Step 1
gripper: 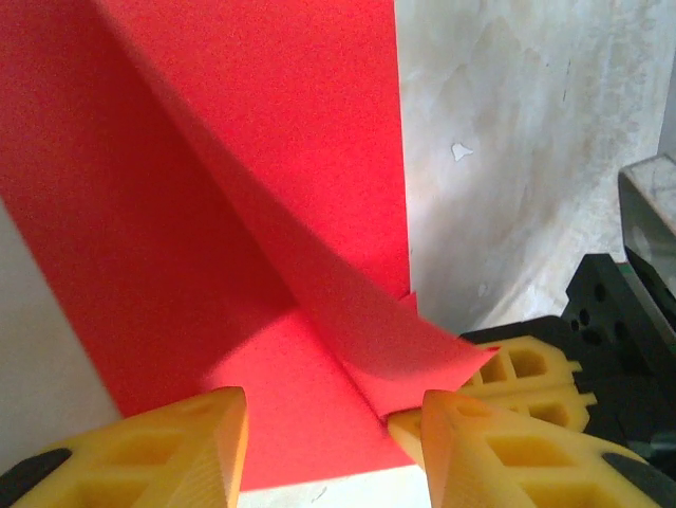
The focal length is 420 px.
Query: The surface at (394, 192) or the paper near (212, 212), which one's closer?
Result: The paper near (212, 212)
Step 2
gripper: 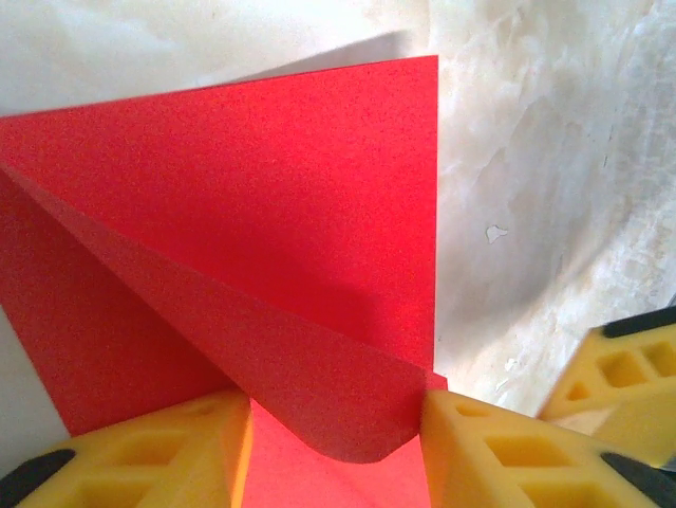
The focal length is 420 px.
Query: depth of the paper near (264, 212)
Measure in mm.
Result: 84 millimeters
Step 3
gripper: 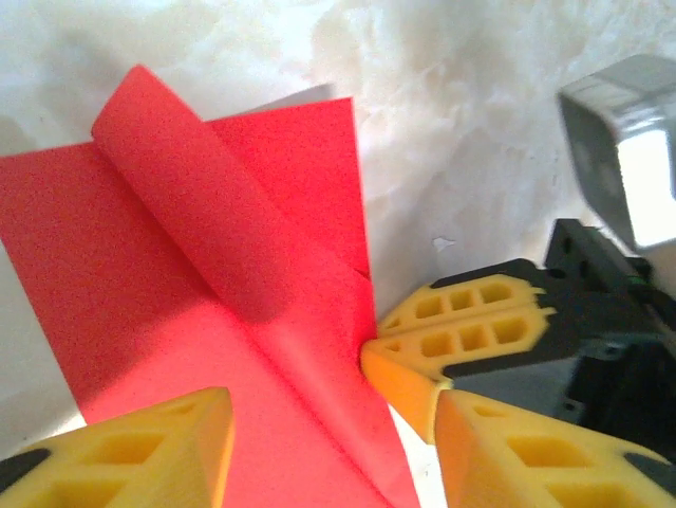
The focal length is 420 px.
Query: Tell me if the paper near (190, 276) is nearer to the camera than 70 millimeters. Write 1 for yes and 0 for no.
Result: 0
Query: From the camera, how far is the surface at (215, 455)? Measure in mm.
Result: 82 millimeters
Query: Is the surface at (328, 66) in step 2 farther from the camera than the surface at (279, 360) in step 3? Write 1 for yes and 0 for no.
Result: 0
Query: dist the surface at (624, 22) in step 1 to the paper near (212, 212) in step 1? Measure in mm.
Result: 329 millimeters
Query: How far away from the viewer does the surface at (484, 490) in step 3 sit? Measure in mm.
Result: 66 millimeters
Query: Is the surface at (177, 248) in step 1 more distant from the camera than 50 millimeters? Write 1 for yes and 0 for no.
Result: 1
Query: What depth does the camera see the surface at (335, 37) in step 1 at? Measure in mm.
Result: 104 millimeters
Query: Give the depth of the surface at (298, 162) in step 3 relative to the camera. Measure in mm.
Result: 125 millimeters
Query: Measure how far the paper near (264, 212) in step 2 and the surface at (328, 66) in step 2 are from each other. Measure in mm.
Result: 35 millimeters
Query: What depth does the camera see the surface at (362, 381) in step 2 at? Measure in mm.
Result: 81 millimeters
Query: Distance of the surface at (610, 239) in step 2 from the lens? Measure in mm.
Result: 256 millimeters
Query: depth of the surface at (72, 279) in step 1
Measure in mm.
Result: 74 millimeters
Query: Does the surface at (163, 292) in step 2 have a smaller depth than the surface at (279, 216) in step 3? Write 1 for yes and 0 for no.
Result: 1
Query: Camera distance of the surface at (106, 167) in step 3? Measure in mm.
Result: 94 millimeters
